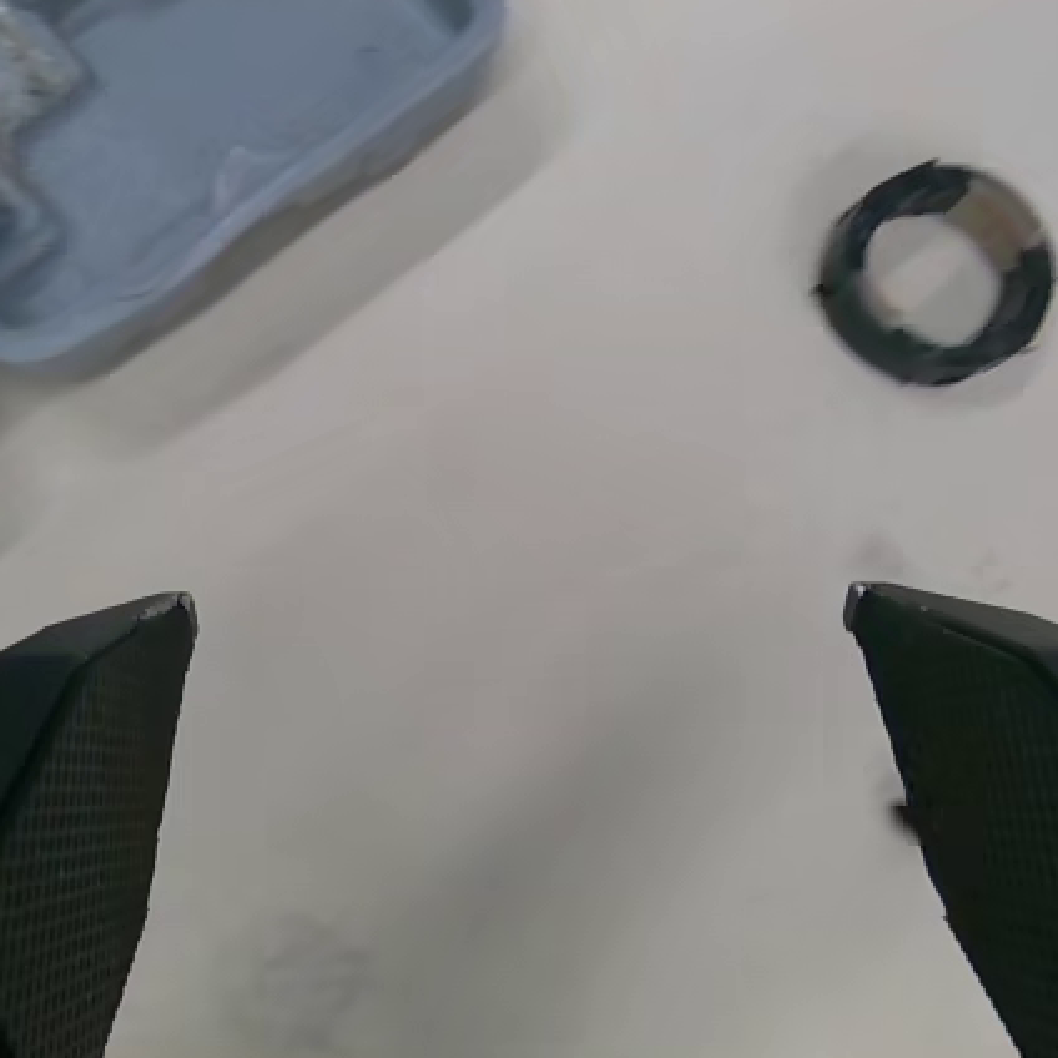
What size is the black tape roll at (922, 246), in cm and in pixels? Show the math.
Actual span ≈ 4.4 cm
Edge pixels: (889, 179), (983, 369)
Span in pixels = √((983 − 889)² + (369 − 179)²) = 212 px
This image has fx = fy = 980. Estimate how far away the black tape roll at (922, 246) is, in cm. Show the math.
Depth = focal length × actual span ÷ span in pixels = 980 × 4.4 ÷ 212 = 20.3 cm
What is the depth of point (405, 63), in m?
0.20
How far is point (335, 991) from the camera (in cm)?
16.9
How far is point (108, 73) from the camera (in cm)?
19.4
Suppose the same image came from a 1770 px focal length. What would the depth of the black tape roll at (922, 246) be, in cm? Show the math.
Depth = focal length × actual span ÷ span in pixels = 1770 × 4.4 ÷ 212 = 36.7 cm
